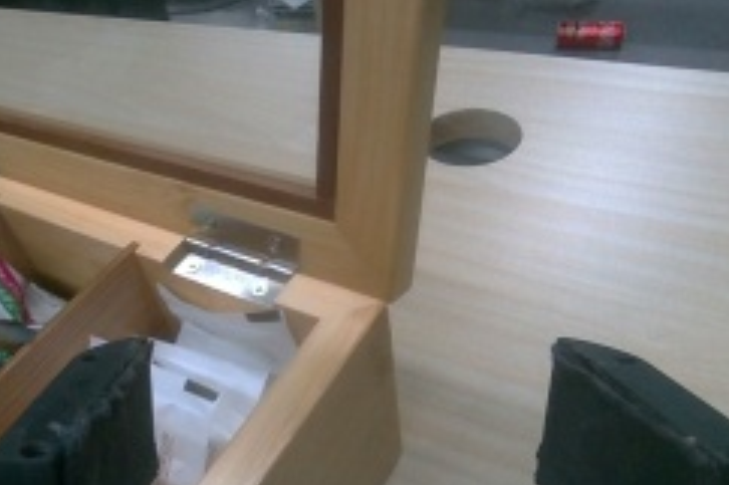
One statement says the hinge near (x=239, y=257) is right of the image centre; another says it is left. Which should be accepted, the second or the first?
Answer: The second
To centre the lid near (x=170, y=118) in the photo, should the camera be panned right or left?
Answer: Left
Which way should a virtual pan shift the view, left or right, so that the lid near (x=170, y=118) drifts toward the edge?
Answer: Right
